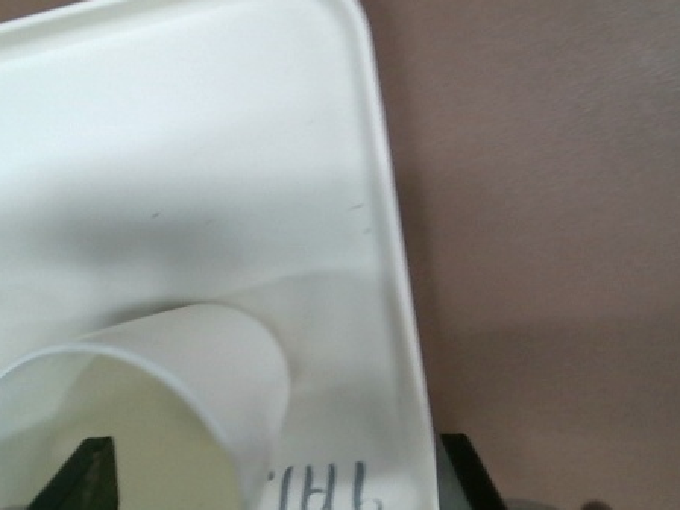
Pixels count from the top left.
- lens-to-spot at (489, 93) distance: 191 millimeters
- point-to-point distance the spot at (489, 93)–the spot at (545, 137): 23 millimeters
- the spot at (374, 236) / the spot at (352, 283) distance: 18 millimeters
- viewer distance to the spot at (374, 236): 200 millimeters
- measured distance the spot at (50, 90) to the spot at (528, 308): 188 millimeters
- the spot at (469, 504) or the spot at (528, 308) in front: The spot at (469, 504)
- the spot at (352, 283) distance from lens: 204 millimeters
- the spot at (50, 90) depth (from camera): 210 millimeters
